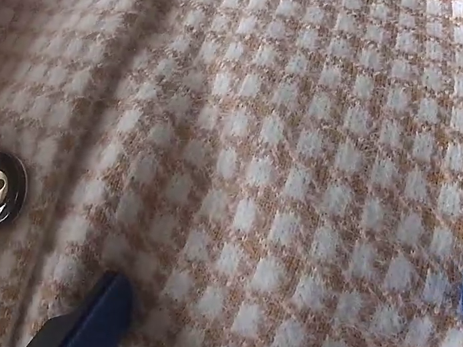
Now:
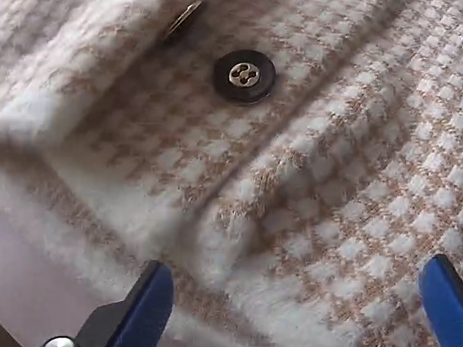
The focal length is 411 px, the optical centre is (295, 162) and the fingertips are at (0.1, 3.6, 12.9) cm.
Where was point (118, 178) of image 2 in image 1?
out of view
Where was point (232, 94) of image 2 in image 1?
out of view
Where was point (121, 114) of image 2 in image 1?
out of view
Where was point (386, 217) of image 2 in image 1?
[198, 323]
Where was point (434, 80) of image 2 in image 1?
[232, 70]
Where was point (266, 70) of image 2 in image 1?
[15, 170]
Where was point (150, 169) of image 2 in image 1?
out of view
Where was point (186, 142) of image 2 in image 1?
out of view
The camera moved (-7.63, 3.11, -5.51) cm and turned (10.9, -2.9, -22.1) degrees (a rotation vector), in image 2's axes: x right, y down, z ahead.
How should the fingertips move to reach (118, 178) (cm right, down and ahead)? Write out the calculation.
Same point in image 1: out of view, so can't triangulate
Estimated depth ~ 14.2 cm
Right of the camera ~ -6.5 cm
Down from the camera ~ 0.6 cm
From the fingertips = (right, down, depth) - fingertips = (-6.5, 0.6, 14.2) - (0.1, 3.6, 12.9) = (-6.6, -3.0, 1.3) cm
Would the fingertips close on that exact spot? no
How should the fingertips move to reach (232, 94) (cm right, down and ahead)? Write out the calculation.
Same point in image 1: out of view, so can't triangulate
Estimated depth ~ 16.8 cm
Right of the camera = (x - centre x) * depth / focal length = (232 - 295) * 16.8 / 411 = -2.6 cm
Down from the camera = (y - centre y) * depth / focal length = (94 - 162) * 16.8 / 411 = -2.8 cm
From the fingertips = (right, down, depth) - fingertips = (-2.6, -2.8, 16.8) - (0.1, 3.6, 12.9) = (-2.7, -6.4, 3.9) cm
Would the fingertips close on that exact spot? no
